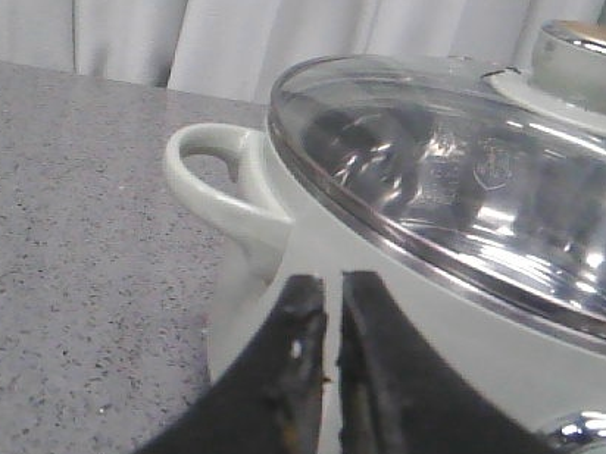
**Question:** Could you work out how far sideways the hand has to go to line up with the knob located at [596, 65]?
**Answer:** Right: 99 millimetres

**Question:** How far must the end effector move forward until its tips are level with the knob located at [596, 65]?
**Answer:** Approx. 162 millimetres

